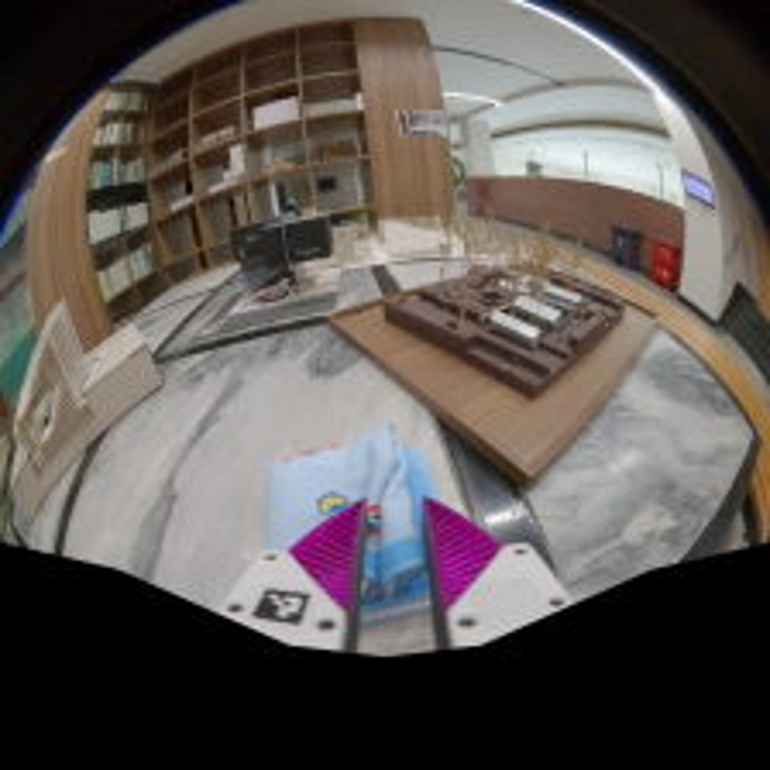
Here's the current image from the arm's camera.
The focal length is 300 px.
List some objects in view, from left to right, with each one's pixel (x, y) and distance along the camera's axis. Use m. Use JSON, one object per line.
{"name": "black monitor", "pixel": [259, 249], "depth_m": 0.713}
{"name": "black monitor", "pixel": [311, 238], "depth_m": 0.590}
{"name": "brown wooden board", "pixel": [520, 434], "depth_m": 0.272}
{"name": "brown architectural model", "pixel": [527, 324], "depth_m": 0.375}

